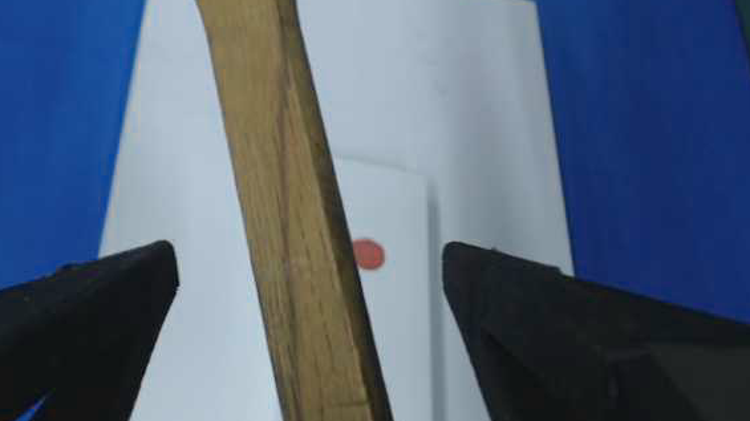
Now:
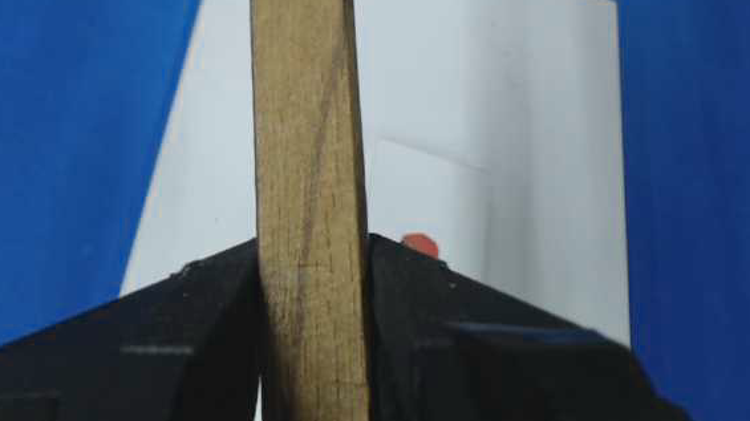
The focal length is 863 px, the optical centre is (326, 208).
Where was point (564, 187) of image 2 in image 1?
[502, 182]
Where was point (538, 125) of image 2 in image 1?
[471, 126]
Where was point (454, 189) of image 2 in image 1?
[396, 194]
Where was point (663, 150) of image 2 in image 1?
[593, 137]
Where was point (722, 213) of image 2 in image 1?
[655, 189]
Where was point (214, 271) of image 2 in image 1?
on the gripper
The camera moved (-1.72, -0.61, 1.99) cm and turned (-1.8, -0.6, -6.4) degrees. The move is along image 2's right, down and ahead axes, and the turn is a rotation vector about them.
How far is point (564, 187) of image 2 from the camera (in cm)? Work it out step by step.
In image 1: (502, 182)
Lens distortion: small
With the camera's turn undone = (502, 182) rotated by (1.8, 0.6, 6.4) degrees = (515, 175)
Shift in x = 515 − 564 = -49 px
Pixels from centre = 515 − 326 = 189 px
Depth = (focal length × move right − pixels from centre × move ahead) / shift = (863 × (-1.72) − 189 × 1.99) / (-49) = (-1484.36 − 376.11) / (-49) = -1860.47 / (-49) = 38.0 cm
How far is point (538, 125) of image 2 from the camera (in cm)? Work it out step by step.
In image 1: (471, 126)
Lens distortion: small
With the camera's turn undone = (471, 126) rotated by (1.8, 0.6, 6.4) degrees = (491, 116)
Shift in x = 491 − 538 = -47 px
Pixels from centre = 491 − 326 = 165 px
Depth = (focal length × move right − pixels from centre × move ahead) / shift = (863 × (-1.72) − 165 × 1.99) / (-47) = (-1484.36 − 328.35) / (-47) = -1812.71 / (-47) = 38.6 cm
